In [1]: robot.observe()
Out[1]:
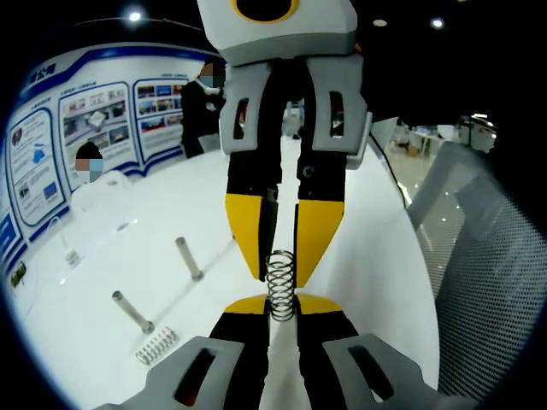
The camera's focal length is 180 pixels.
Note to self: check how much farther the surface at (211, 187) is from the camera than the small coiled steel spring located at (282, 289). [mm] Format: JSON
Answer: {"result_mm": 397}
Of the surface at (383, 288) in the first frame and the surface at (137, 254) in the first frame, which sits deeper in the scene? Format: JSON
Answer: {"result": "surface at (137, 254) in the first frame"}
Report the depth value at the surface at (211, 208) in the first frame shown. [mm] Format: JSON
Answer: {"result_mm": 365}
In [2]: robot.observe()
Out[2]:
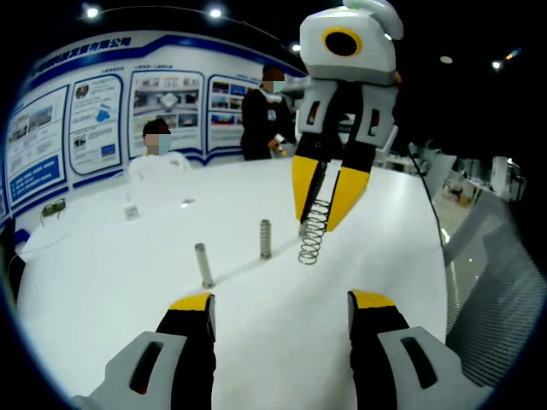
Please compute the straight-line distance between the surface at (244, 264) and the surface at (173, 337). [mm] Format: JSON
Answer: {"result_mm": 185}
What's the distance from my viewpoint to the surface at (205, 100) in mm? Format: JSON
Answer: {"result_mm": 1856}
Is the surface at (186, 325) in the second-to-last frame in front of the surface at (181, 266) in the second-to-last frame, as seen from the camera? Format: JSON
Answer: {"result": true}
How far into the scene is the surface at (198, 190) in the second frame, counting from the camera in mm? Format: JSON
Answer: {"result_mm": 573}
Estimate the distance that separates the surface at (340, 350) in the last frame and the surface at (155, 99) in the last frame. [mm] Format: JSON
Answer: {"result_mm": 2324}
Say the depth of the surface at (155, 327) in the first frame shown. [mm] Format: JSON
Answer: {"result_mm": 127}
